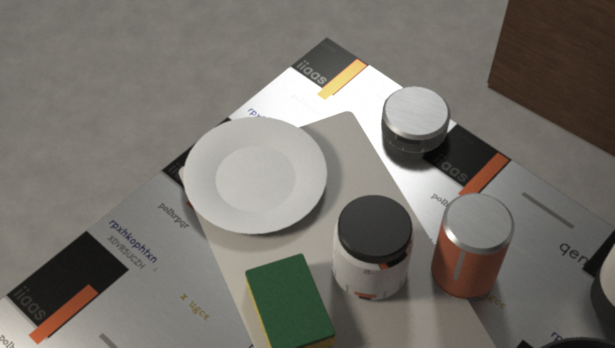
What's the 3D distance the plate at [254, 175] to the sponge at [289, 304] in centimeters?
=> 19.4 centimetres.
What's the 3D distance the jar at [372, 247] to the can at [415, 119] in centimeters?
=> 23.5 centimetres.
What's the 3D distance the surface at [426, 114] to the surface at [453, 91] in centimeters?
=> 127.2 centimetres.
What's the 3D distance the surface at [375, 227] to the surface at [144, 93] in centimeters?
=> 151.1 centimetres.
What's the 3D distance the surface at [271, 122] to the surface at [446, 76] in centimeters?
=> 133.7 centimetres.
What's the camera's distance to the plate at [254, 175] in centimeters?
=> 104.8 centimetres.
